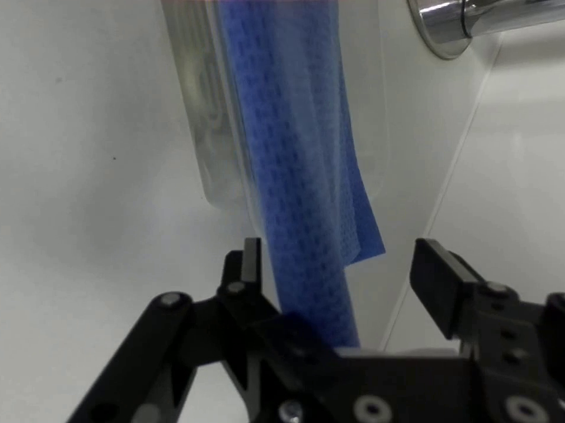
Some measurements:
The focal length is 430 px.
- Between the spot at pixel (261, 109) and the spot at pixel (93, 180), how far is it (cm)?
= 8.9
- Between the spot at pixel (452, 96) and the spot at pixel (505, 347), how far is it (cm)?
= 42.2
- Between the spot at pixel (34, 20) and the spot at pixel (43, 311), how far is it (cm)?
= 11.3
